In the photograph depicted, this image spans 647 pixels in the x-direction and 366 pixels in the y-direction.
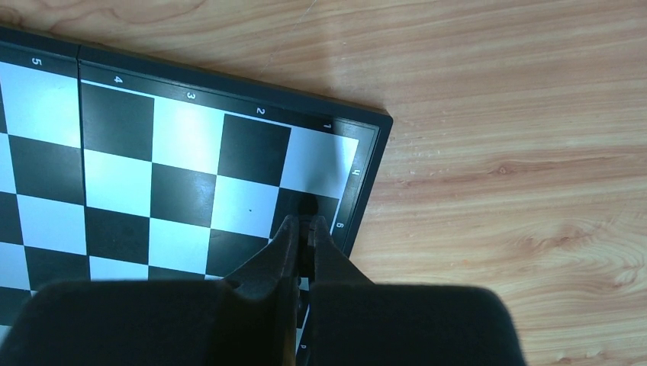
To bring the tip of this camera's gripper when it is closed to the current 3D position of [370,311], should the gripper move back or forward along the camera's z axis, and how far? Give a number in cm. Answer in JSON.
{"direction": "back", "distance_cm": 11.8}

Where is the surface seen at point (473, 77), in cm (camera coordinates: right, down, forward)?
(7.7, -5.2, 16.5)

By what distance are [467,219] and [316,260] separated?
0.461 feet

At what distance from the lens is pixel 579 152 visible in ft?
0.60

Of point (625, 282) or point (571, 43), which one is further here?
point (625, 282)

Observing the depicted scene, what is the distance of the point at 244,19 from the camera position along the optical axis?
5.91 inches

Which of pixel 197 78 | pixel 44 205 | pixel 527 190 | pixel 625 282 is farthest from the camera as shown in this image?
pixel 625 282

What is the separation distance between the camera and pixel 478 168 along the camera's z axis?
18.5cm

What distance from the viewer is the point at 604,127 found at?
7.03 inches

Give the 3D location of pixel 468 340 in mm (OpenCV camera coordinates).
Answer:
(13, 14, 30)

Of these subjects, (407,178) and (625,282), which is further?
(625,282)

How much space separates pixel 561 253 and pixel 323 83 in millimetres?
189

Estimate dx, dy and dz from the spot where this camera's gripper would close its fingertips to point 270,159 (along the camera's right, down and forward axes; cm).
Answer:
(-1.9, -3.0, 1.2)

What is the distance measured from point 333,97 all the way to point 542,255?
17.2 cm

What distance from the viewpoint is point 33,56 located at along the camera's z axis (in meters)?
0.14

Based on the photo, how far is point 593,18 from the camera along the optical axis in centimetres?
15.6

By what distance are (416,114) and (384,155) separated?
27mm

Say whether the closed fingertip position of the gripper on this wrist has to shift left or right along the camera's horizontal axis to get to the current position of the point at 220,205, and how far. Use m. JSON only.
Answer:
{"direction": "left", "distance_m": 0.046}

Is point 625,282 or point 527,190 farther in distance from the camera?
point 625,282

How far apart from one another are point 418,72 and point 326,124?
0.176 feet

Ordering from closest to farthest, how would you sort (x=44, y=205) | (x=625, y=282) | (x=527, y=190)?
(x=44, y=205) < (x=527, y=190) < (x=625, y=282)

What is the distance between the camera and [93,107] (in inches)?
5.82

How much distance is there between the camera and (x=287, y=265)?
88 millimetres

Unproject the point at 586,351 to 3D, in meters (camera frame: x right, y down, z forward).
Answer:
(0.206, 0.132, 0.252)

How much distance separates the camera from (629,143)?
0.18m

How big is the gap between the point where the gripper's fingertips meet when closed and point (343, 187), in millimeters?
31

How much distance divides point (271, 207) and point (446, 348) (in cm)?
14.7
